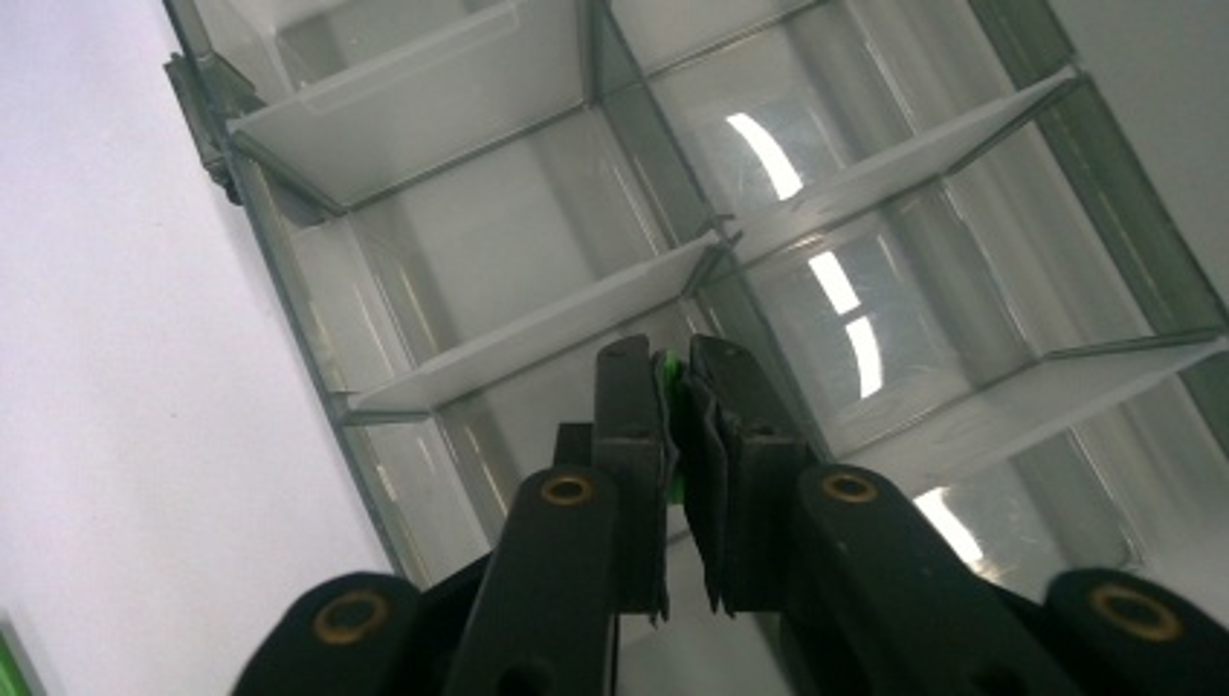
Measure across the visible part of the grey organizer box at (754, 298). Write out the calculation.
Physical size: about 14.4 cm
Edge pixels: (285, 298), (1213, 298)
Size in pixels = 1213 - 285 = 928 px
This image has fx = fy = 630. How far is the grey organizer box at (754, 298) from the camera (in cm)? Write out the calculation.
Depth = focal length * physical size / size in pixels = 630 * 14.4 / 928 = 9.8 cm
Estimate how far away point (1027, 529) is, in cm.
13.4
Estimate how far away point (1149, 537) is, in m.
0.134
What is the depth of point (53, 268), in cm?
13.9
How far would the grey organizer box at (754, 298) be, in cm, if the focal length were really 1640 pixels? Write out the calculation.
Depth = focal length * physical size / size in pixels = 1640 * 14.4 / 928 = 25.4 cm
